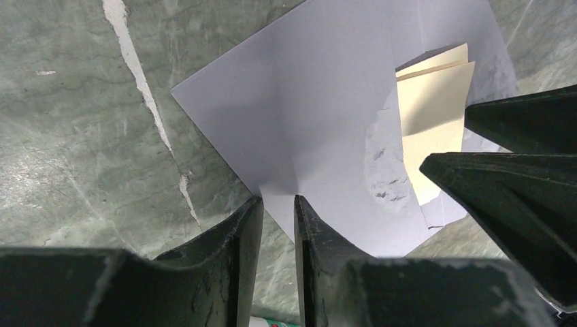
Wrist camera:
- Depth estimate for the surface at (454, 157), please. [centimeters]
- 13.7 centimeters.
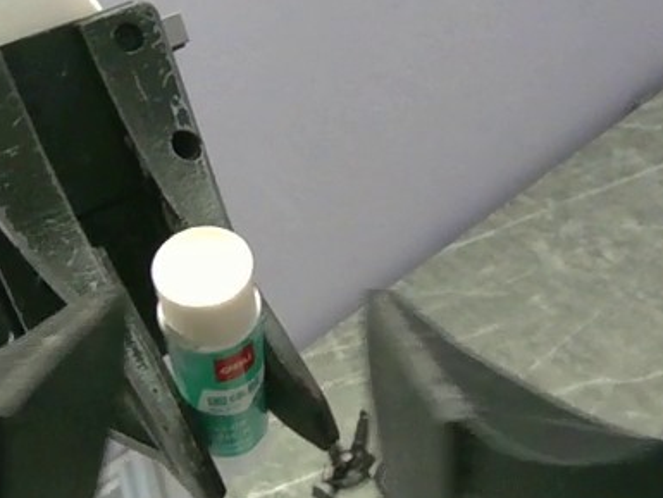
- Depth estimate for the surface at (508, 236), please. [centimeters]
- 79.0 centimeters.
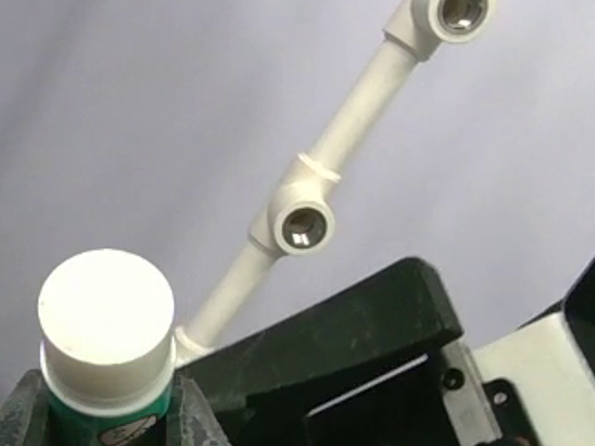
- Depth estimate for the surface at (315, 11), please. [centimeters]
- 80.9 centimeters.
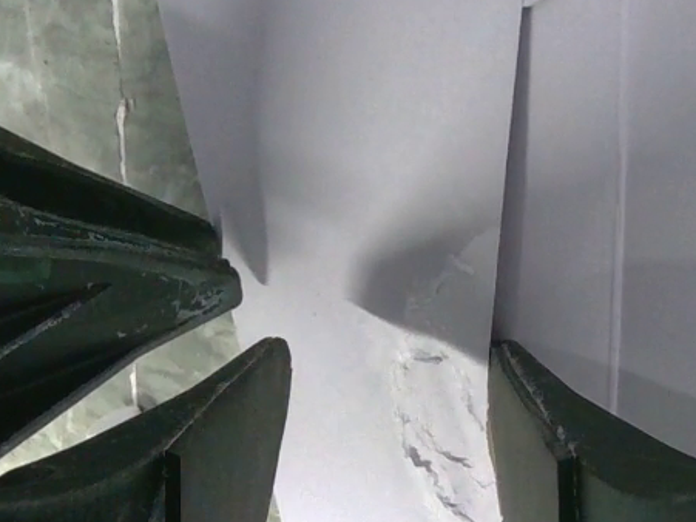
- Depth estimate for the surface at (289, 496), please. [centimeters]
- 21.9 centimeters.
